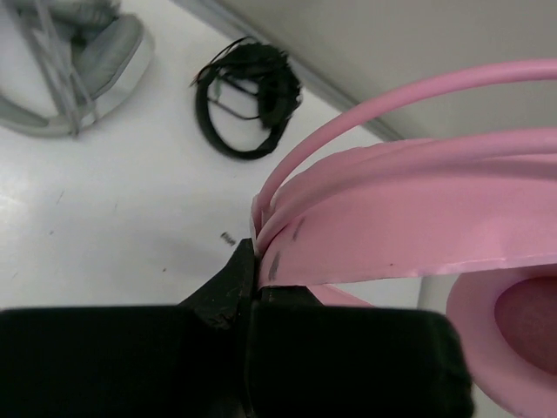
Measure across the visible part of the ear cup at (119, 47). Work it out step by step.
Physical size ≈ 8.6 cm
Endpoints: (82, 78), (143, 29)
Size in pixels = √((143 − 82)² + (78 − 29)²) = 78 px
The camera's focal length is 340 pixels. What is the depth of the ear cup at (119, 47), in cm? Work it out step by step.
Distance from the camera = focal length × physical size ÷ size in pixels = 340 × 8.6 ÷ 78 = 37.5 cm
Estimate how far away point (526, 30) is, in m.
0.442
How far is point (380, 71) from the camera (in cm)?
61.1
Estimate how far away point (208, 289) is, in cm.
9.2
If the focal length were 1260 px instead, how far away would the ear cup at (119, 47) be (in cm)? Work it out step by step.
Distance from the camera = focal length × physical size ÷ size in pixels = 1260 × 8.6 ÷ 78 = 138.9 cm
